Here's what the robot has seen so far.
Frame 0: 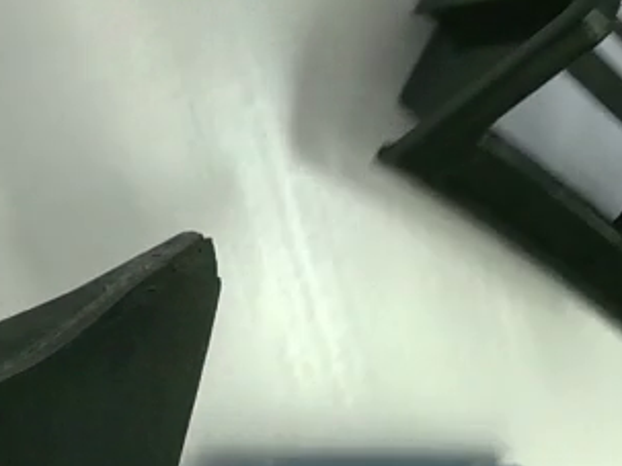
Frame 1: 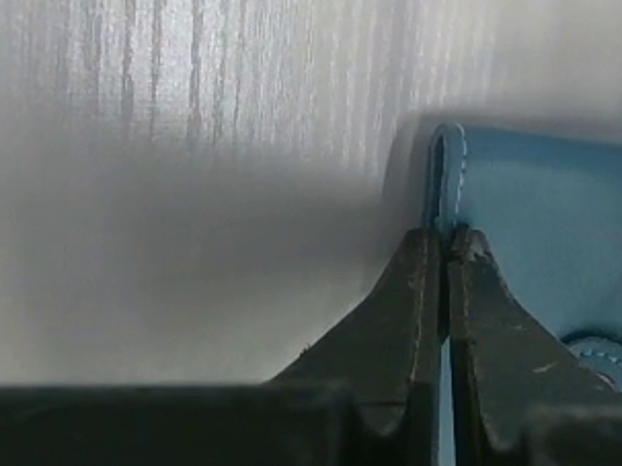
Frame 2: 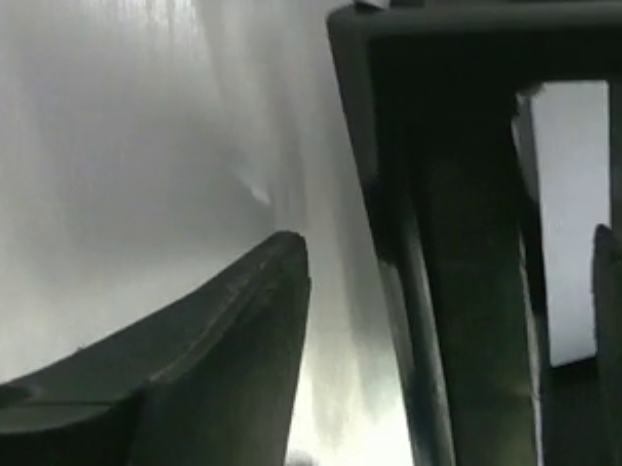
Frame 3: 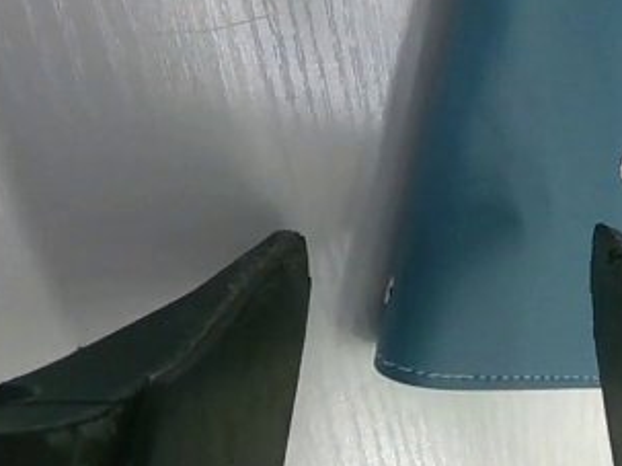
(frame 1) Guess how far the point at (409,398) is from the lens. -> 7.6 cm.
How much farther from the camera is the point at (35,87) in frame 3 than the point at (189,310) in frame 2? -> 2.2 cm.
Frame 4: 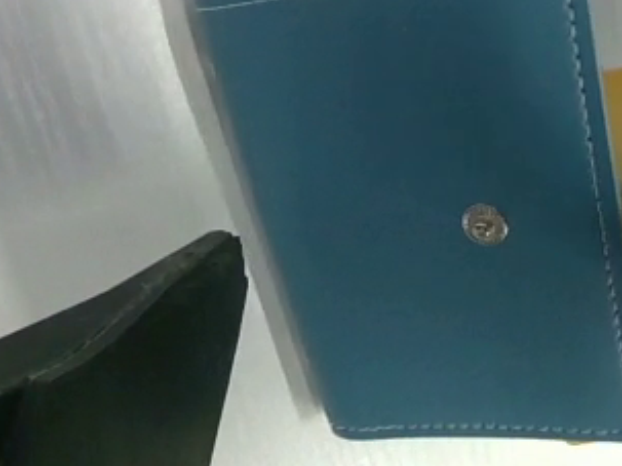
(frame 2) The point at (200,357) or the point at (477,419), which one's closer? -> The point at (200,357).
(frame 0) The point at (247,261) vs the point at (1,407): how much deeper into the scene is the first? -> 13.2 cm.
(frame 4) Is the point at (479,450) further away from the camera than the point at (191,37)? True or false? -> True.
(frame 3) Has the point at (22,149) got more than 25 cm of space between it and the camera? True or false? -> False.
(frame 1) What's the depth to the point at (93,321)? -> 12.4 cm.
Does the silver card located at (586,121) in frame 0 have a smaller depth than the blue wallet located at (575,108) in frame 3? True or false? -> False.
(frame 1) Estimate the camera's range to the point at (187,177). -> 12.3 cm.
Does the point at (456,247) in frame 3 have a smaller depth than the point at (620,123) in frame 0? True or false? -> True.
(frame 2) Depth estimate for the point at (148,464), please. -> 7.8 cm.
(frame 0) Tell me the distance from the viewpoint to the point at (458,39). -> 22.0 cm.
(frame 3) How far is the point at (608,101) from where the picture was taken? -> 15.8 cm.
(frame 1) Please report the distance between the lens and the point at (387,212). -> 14.7 cm.
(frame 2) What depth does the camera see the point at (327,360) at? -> 18.0 cm.
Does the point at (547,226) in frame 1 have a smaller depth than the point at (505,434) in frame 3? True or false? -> True.
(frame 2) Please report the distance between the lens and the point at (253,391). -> 11.3 cm.
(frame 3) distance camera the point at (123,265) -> 14.3 cm.
